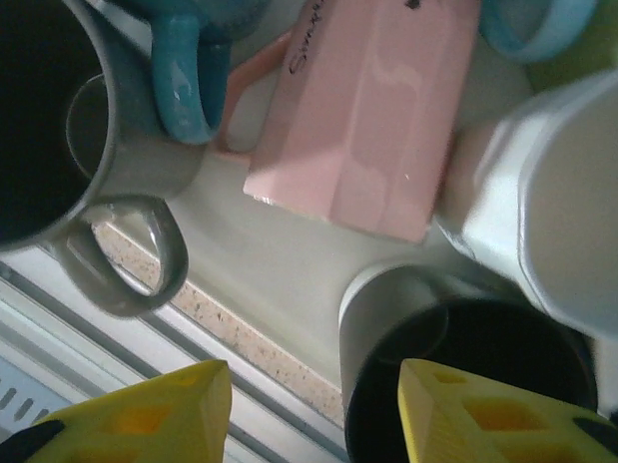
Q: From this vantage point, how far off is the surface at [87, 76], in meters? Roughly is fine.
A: 0.19 meters
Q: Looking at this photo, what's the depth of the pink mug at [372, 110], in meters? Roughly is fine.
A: 0.13 meters
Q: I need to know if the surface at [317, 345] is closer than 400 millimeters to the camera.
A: yes
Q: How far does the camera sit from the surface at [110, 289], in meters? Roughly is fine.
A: 0.12 meters
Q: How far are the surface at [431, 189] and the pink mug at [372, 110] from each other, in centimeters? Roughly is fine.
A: 4 centimeters
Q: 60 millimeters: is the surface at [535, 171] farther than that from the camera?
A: yes
